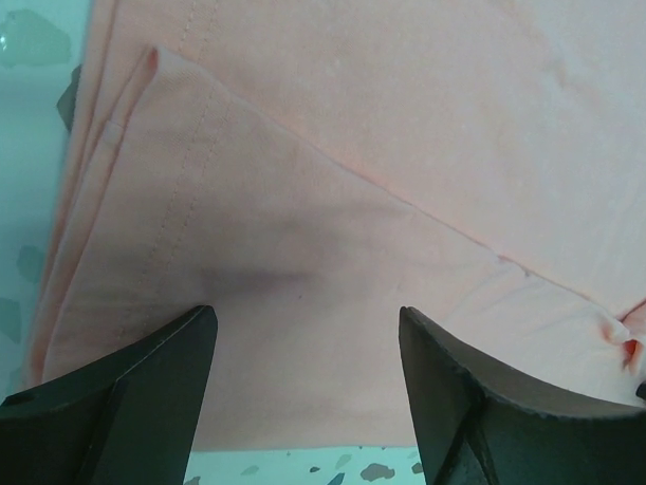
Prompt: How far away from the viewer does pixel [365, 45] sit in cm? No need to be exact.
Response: 15

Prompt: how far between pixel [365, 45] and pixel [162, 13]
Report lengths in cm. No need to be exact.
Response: 7

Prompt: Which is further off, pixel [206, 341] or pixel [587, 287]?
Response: pixel [587, 287]

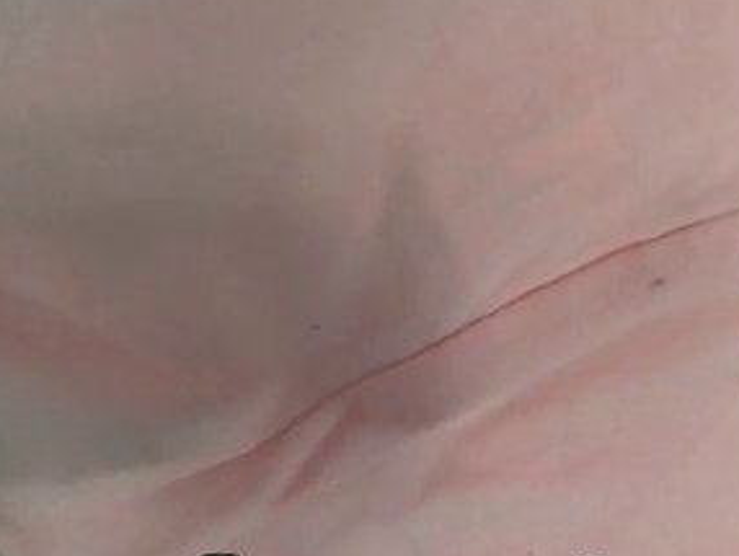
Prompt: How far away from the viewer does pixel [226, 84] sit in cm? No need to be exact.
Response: 16

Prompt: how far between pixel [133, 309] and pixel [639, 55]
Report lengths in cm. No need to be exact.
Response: 9

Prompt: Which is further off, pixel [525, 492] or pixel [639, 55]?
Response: pixel [525, 492]

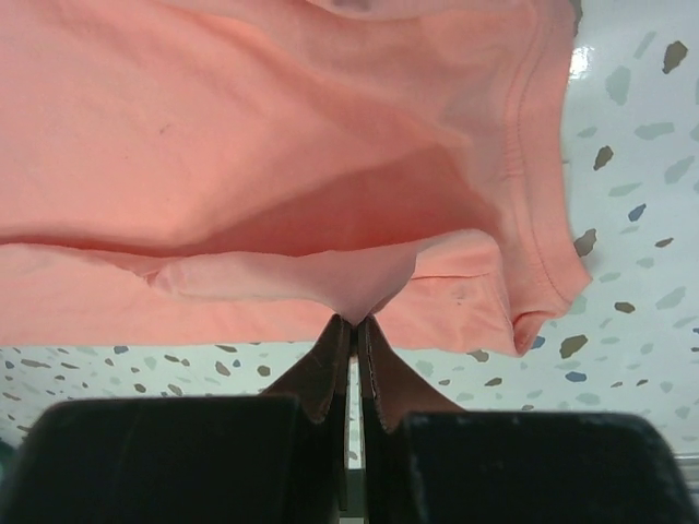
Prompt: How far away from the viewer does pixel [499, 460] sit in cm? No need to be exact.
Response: 3

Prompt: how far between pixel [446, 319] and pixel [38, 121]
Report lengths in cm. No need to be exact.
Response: 27

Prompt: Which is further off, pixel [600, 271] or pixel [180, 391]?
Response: pixel [180, 391]

